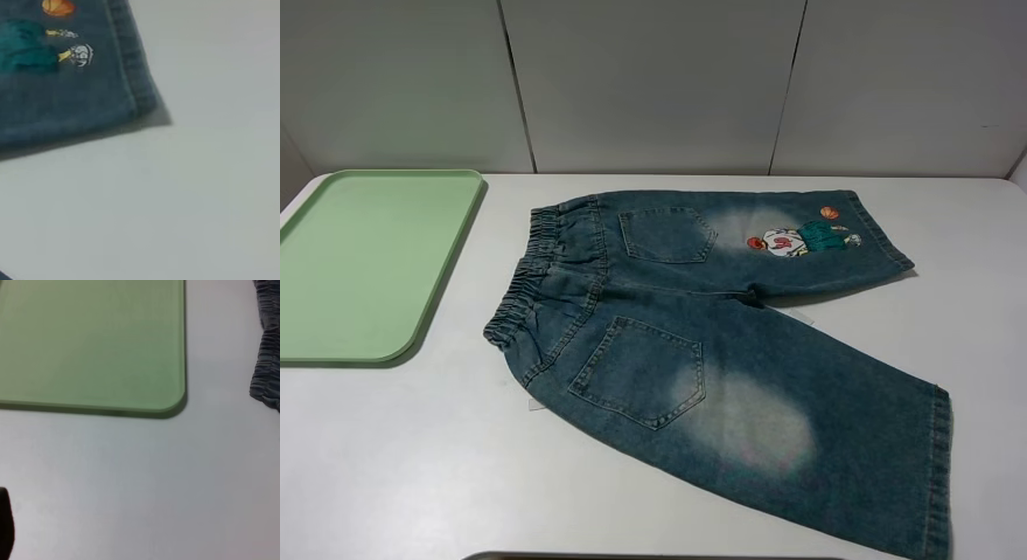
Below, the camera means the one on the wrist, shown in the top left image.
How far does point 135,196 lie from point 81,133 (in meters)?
0.065

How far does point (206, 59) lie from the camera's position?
0.582 m

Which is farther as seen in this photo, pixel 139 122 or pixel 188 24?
pixel 188 24

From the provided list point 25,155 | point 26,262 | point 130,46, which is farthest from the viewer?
point 130,46

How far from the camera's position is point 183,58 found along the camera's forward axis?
580mm

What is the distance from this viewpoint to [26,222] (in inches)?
17.92

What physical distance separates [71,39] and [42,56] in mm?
34

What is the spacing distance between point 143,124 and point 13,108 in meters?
0.094

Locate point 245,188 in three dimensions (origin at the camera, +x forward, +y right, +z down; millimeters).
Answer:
(495, 71, 33)

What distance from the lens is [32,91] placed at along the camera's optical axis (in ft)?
1.739

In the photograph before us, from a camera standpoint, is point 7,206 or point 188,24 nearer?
point 7,206

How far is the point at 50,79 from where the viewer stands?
1.775 feet

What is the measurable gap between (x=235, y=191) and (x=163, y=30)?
0.569 feet

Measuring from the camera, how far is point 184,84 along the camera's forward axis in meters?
0.560

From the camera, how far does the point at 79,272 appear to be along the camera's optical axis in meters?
0.435

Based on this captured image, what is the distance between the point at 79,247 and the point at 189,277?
0.070m

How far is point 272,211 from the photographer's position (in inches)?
19.03

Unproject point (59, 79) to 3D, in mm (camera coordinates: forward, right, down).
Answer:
(543, -60, -46)

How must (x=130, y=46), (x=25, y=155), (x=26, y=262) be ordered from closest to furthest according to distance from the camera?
(x=26, y=262) → (x=25, y=155) → (x=130, y=46)

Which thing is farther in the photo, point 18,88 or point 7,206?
point 18,88

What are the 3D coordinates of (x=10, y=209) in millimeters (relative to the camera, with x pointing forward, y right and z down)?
(460, -84, 45)

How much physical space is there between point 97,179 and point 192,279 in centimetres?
9.5

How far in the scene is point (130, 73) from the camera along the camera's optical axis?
0.558 m
